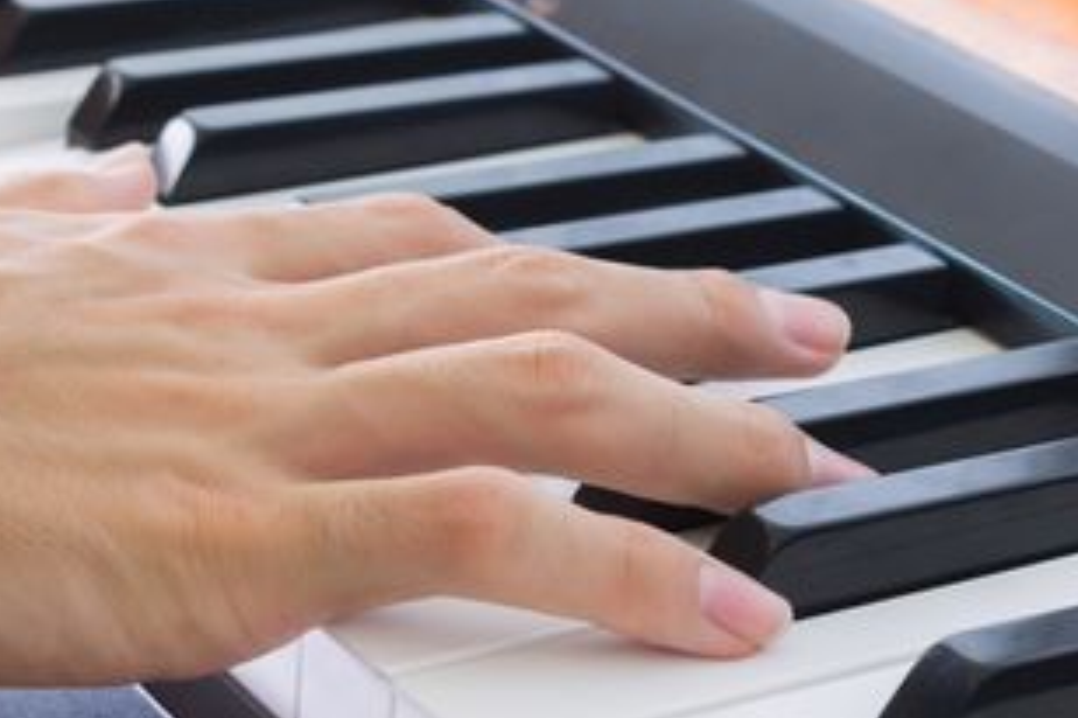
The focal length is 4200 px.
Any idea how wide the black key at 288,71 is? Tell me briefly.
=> roughly 0.9 cm
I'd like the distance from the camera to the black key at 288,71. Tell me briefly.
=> I'd say 72.7 cm.
